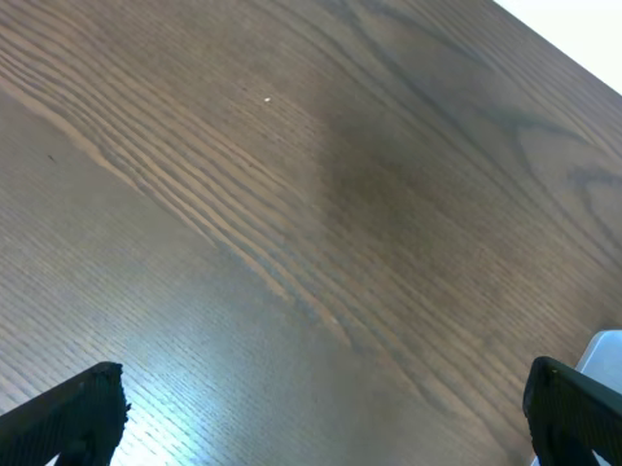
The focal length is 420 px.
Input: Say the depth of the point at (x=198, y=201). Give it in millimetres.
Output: 353
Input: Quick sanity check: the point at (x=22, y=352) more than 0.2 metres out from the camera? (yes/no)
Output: Yes.
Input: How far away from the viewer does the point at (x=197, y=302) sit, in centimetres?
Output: 34.1
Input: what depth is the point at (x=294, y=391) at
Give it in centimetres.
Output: 34.0
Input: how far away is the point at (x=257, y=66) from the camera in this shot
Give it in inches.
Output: 14.9
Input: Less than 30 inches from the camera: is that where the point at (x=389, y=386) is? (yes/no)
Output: Yes.
